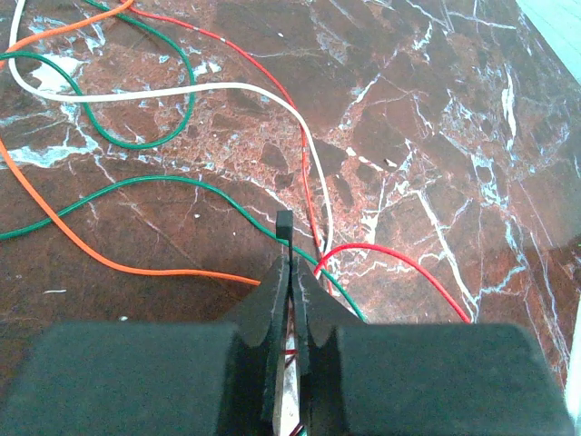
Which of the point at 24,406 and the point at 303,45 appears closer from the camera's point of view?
the point at 24,406

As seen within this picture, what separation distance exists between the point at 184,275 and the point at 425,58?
0.262 metres

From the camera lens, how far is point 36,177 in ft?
0.415

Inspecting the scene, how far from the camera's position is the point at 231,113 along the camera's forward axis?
17.7 cm

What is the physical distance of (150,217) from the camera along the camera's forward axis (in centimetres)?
14.1

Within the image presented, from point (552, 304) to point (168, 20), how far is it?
1.030 ft

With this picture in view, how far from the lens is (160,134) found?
15.5 cm

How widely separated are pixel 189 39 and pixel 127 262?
11.8cm

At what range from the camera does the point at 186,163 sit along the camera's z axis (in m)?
0.156

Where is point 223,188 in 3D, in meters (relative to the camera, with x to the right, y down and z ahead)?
(-0.031, -0.014, 0.161)

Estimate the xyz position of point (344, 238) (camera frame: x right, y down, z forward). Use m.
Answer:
(0.028, 0.010, 0.185)

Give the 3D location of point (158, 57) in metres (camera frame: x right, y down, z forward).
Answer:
(-0.063, -0.077, 0.167)

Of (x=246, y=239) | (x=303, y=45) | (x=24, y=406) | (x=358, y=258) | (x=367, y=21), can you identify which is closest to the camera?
(x=24, y=406)

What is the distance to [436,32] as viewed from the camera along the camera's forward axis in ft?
1.027

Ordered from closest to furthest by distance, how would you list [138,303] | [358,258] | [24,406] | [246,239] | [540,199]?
[24,406], [138,303], [246,239], [358,258], [540,199]

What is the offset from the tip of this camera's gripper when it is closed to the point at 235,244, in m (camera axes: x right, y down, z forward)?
(-0.018, -0.007, 0.005)

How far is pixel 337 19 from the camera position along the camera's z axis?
0.247 meters

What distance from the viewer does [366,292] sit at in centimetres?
18.1

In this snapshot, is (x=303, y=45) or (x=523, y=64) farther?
(x=523, y=64)

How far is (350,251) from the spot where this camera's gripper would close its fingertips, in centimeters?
5.1

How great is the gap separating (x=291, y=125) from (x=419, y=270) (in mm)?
109

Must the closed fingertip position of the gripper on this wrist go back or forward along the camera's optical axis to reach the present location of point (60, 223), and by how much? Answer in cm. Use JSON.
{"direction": "back", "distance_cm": 2.5}

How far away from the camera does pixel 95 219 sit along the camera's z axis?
13.1 cm

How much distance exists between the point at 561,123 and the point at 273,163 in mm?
377

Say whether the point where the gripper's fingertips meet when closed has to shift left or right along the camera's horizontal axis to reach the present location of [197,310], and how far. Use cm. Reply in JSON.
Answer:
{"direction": "left", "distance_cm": 3.0}

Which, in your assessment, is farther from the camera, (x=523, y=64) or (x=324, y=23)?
(x=523, y=64)

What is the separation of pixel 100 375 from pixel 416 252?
0.652ft
